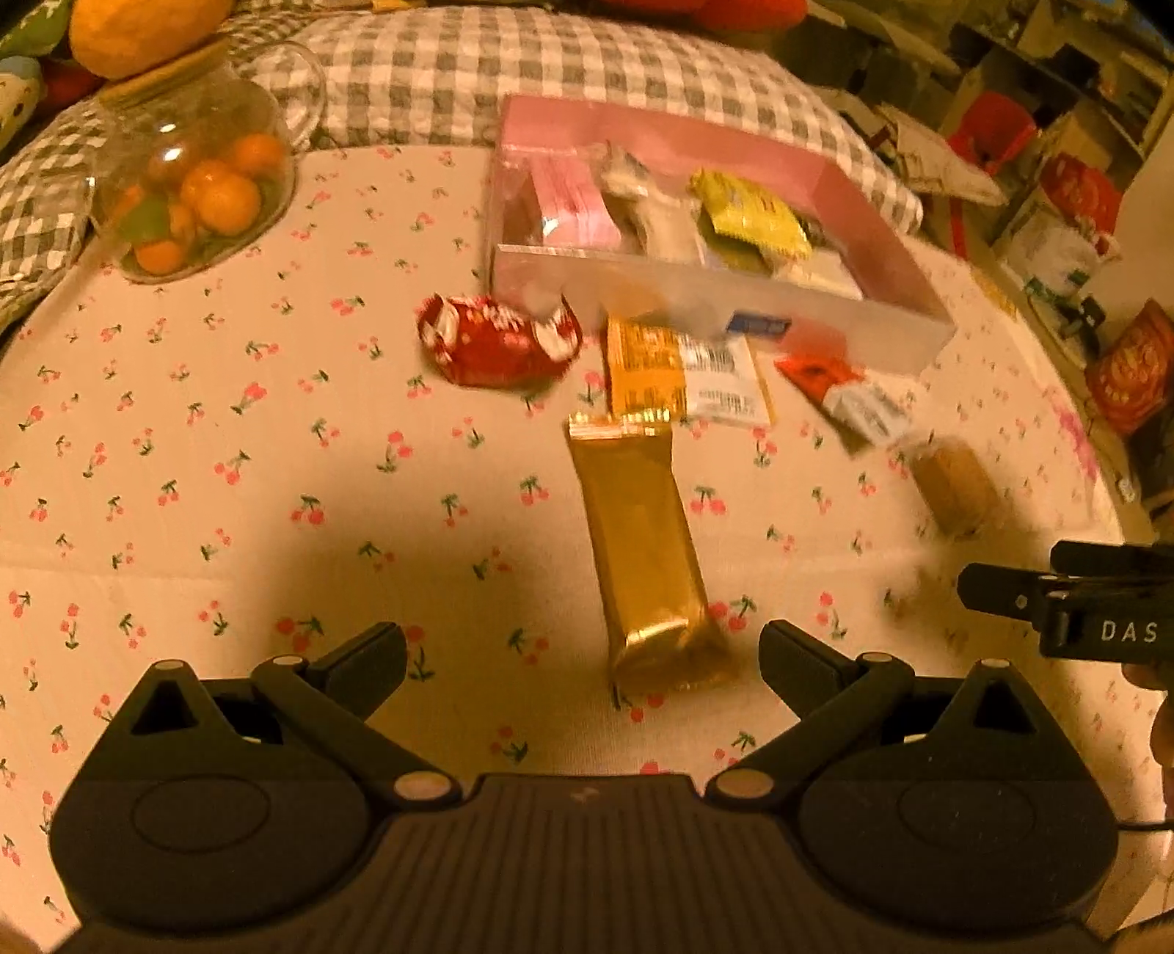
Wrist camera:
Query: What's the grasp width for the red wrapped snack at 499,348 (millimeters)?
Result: 34 mm
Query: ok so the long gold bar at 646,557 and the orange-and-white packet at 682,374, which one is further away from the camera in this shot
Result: the orange-and-white packet
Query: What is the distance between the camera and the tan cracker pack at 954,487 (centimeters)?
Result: 21.7 cm
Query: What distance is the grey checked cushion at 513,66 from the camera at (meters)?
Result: 0.297 m
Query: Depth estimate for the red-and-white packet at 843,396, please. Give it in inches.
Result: 9.1 in
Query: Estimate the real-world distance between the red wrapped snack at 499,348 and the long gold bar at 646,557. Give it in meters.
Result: 0.095 m
